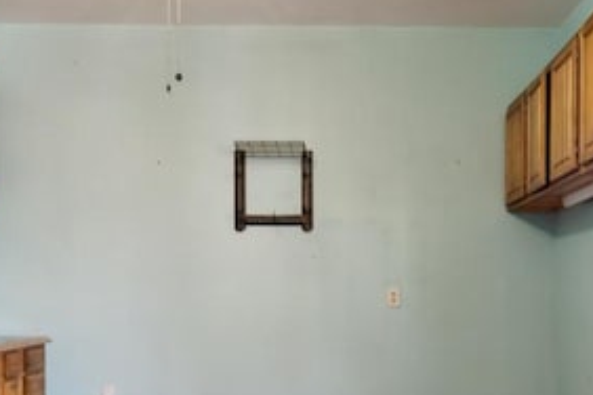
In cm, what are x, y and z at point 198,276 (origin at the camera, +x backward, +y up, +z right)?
(-415, -52, -61)

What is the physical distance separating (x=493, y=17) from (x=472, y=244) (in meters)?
1.40

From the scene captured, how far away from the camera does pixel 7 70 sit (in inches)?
174

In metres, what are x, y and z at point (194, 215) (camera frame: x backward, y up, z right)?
(-4.20, -0.13, -0.63)

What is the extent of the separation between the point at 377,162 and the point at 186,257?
4.48ft

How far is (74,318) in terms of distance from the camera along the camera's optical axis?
4.18 meters

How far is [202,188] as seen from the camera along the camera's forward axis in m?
4.22

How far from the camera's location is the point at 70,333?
4161mm

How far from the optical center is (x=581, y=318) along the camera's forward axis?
3448mm

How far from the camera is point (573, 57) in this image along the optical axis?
2.92 meters

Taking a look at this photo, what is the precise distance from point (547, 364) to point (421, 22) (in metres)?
2.33

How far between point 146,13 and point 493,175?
92.6 inches

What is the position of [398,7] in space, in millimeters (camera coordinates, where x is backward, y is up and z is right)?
(-3918, 1103, 622)

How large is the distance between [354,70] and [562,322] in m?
2.08

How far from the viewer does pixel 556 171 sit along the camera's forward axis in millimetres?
3088

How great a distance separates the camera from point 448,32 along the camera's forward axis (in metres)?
4.20

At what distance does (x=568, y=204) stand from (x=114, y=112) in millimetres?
2874

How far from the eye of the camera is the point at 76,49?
441 cm
